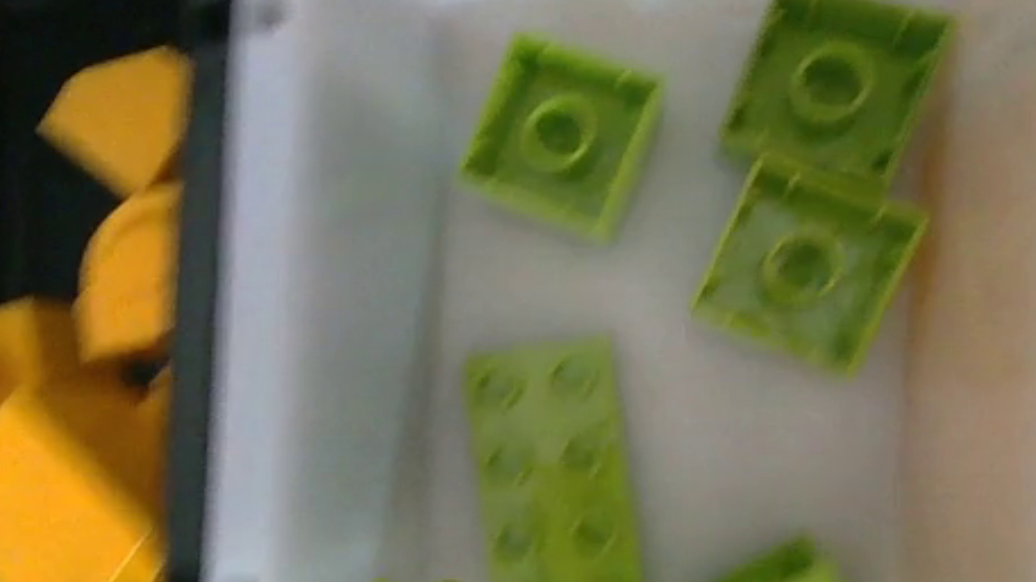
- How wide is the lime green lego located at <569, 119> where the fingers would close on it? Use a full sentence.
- The physical width of the lime green lego located at <569, 119> comes out to 0.032 meters.
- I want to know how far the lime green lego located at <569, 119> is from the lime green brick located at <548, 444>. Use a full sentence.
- The straight-line distance between the lime green lego located at <569, 119> and the lime green brick located at <548, 444> is 0.066 meters.
